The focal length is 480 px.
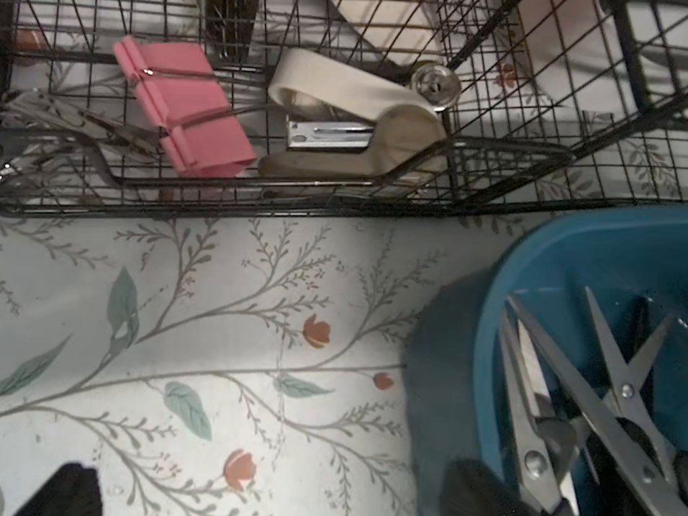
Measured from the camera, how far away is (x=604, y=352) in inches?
8.48

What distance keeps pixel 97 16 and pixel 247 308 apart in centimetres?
12.4

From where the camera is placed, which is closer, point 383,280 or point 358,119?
point 358,119

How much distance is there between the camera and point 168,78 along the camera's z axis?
151mm

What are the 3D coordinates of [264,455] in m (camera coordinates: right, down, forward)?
(-0.030, 0.065, 0.176)

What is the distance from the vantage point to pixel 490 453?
127 millimetres

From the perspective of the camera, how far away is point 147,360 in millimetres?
166

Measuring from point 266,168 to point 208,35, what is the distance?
5.5cm

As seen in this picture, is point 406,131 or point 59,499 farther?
point 406,131

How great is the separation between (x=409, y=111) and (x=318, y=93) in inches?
1.28

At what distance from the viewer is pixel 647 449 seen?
7.95 inches

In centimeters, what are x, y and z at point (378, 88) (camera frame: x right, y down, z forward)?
(1.2, -5.7, 17.4)

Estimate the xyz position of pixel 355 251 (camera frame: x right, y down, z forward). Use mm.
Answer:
(3, -3, 201)

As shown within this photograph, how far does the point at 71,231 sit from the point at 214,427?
0.084 m

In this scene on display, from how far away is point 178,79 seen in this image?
154mm

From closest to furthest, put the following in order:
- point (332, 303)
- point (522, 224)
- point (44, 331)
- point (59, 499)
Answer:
point (59, 499) < point (44, 331) < point (332, 303) < point (522, 224)

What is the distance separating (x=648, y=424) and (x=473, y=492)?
144 millimetres

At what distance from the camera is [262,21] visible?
0.639 feet

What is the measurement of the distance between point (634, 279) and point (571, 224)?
3.49 inches

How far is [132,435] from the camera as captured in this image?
0.161 metres

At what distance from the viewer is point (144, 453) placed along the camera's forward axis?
0.162 meters

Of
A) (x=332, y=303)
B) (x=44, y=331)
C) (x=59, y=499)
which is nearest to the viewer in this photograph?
(x=59, y=499)
